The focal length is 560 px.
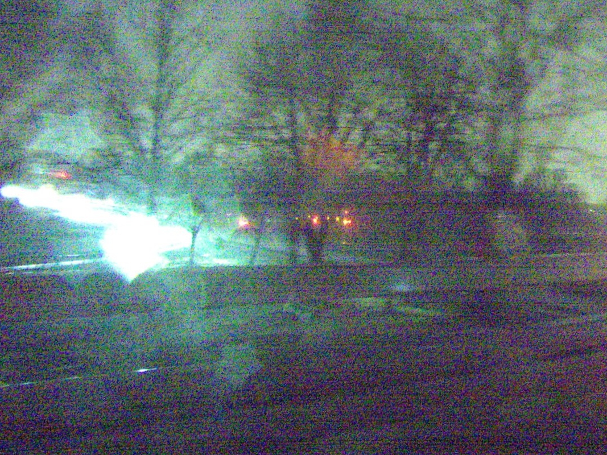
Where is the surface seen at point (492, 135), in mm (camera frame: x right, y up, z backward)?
(4236, 1987, -12060)

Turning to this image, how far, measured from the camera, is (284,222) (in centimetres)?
2198

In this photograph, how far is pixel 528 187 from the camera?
11121mm

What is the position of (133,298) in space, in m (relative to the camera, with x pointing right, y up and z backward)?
(-7.48, -3.07, -26.78)

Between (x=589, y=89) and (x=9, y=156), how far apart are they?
12.3 metres

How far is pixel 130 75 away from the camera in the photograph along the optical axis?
81.3 feet

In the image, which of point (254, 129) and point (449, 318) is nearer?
point (449, 318)

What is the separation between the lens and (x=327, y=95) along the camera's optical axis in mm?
12504

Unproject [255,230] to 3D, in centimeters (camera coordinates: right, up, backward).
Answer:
(-327, -22, -4130)

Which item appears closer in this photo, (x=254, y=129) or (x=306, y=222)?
(x=254, y=129)

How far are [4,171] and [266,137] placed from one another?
7.30 metres

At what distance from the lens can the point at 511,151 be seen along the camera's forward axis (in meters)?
12.5

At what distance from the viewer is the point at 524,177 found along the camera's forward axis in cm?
1087

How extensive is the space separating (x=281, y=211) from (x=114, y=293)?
41.7 feet

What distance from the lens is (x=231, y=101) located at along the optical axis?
2178cm

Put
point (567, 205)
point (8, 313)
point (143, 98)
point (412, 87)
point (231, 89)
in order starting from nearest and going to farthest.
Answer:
1. point (412, 87)
2. point (567, 205)
3. point (231, 89)
4. point (8, 313)
5. point (143, 98)

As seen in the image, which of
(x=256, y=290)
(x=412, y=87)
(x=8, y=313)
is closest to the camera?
(x=412, y=87)

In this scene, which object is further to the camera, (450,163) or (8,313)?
(8,313)

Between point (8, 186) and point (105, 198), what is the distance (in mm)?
18786

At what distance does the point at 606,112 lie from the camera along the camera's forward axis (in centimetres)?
1403

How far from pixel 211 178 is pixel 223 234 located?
21.2 m

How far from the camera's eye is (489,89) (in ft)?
39.1

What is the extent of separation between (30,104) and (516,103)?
12058 millimetres
